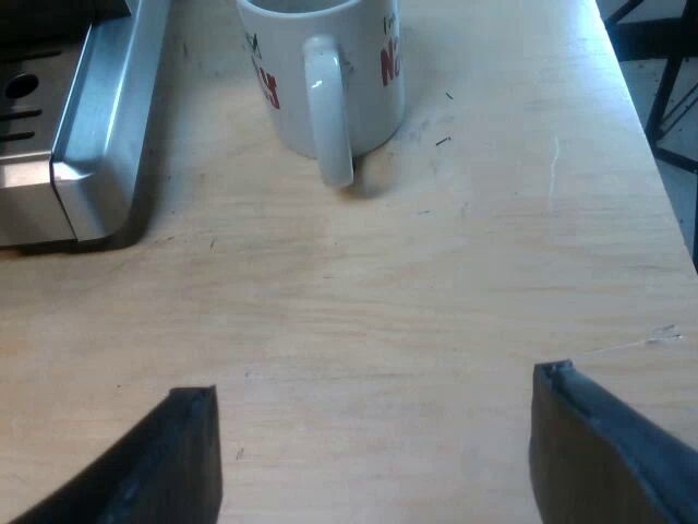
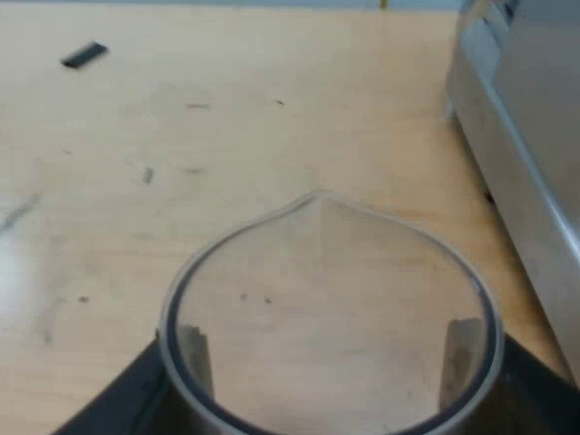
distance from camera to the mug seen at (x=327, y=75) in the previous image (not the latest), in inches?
12.0 inches
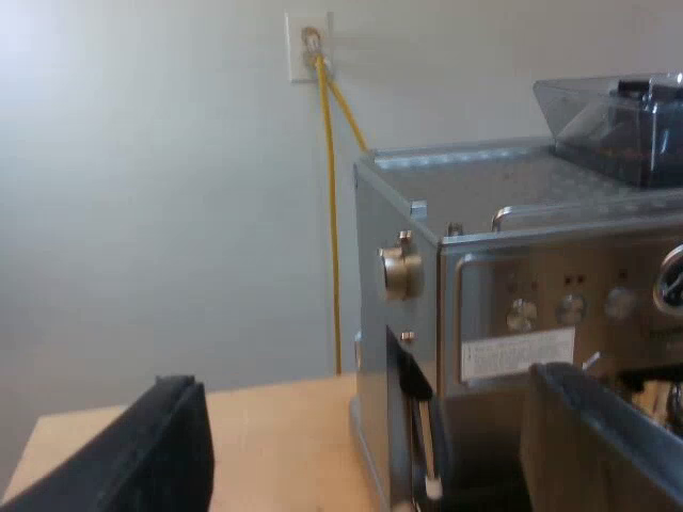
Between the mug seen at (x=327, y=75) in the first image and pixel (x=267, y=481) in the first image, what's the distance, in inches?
7.1 inches
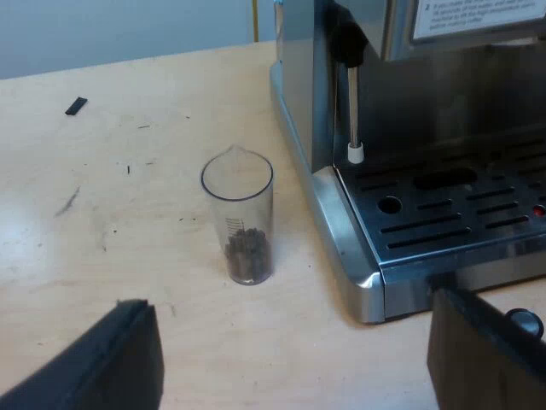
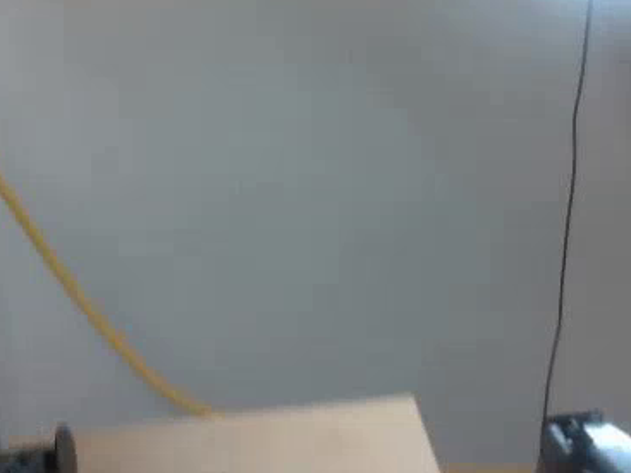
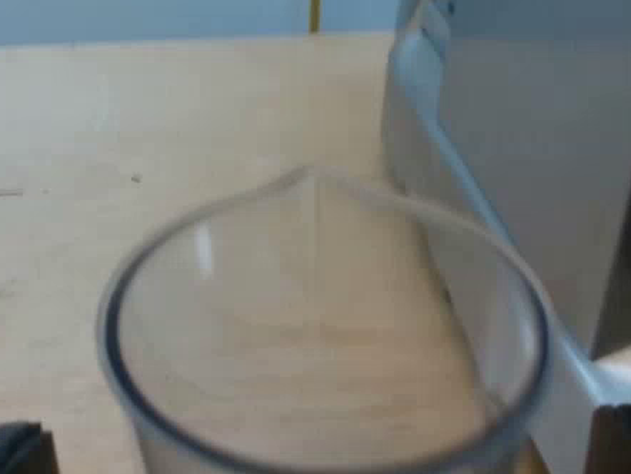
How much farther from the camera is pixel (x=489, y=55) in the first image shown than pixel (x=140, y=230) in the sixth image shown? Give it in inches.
3.9 inches
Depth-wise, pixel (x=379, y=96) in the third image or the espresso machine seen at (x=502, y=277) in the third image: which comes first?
the espresso machine seen at (x=502, y=277) in the third image
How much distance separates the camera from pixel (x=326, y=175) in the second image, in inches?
12.4 inches
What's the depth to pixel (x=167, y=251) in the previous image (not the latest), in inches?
53.2 inches
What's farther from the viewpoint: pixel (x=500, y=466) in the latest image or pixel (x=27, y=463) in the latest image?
pixel (x=500, y=466) in the latest image
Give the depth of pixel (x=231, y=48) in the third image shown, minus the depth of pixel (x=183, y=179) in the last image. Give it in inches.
33.0 inches
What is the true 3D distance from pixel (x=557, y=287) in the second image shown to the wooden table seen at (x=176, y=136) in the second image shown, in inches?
8.4 inches
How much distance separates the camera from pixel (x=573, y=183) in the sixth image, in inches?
7.5 inches
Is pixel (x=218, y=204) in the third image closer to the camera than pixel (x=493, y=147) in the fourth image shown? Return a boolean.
false
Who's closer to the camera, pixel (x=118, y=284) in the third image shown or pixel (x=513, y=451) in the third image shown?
pixel (x=513, y=451) in the third image shown
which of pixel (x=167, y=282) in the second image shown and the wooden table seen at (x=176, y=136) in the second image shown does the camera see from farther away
the wooden table seen at (x=176, y=136) in the second image shown
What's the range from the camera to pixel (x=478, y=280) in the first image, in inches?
12.8 inches
